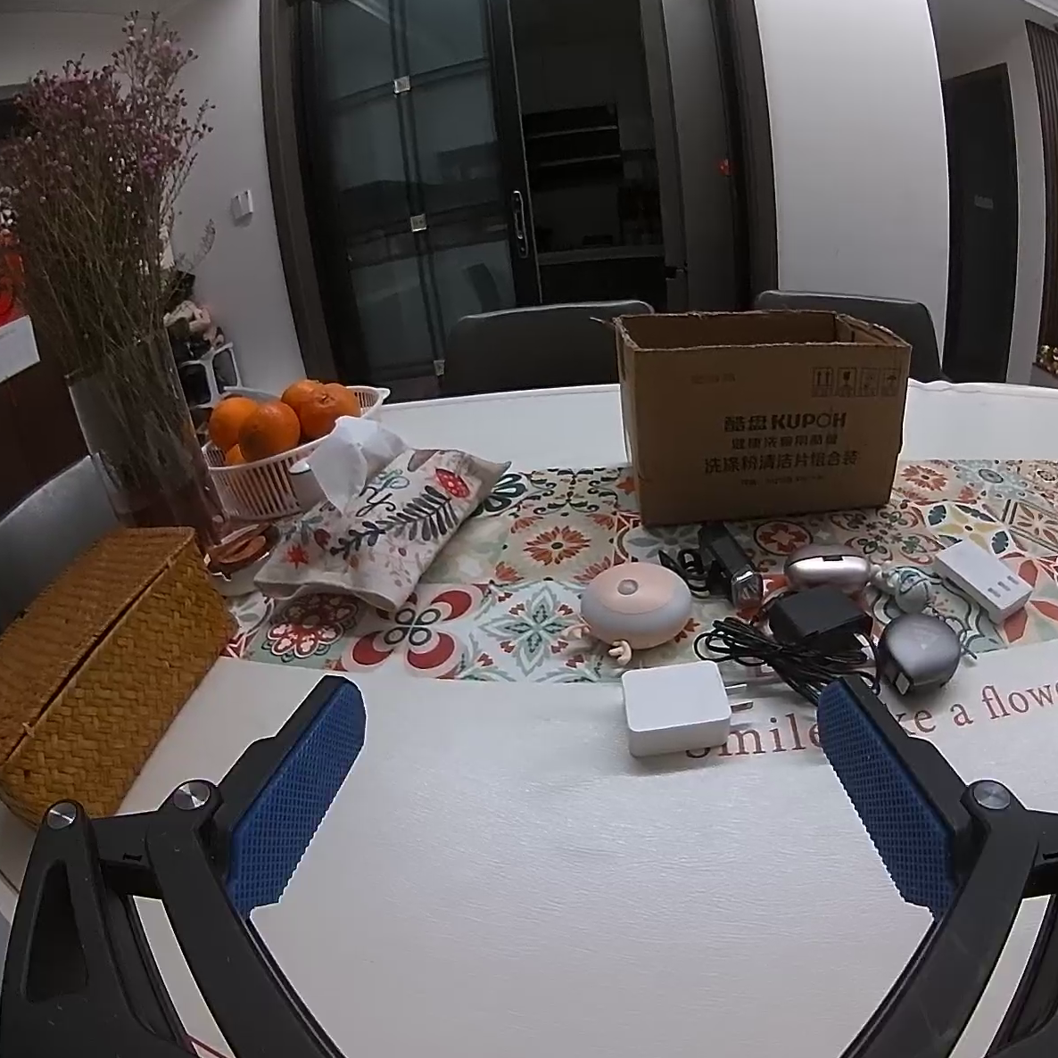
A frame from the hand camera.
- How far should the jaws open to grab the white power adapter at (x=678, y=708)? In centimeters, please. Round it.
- 5 centimeters
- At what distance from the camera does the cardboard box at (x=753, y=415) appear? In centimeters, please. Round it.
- 40 centimeters
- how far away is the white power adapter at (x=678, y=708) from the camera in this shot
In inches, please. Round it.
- 11 inches
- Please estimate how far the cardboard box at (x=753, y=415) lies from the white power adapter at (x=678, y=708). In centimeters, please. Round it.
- 23 centimeters
